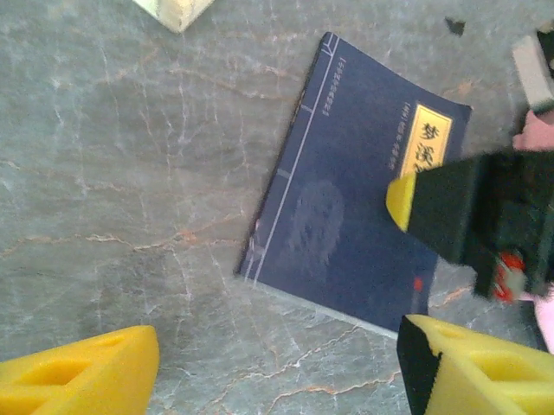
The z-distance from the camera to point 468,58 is 0.307 m.
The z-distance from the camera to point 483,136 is 0.295 m.
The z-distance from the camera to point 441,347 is 0.069 m.
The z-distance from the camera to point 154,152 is 0.190 m.
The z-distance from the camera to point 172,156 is 0.193 m.
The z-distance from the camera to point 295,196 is 0.216 m.
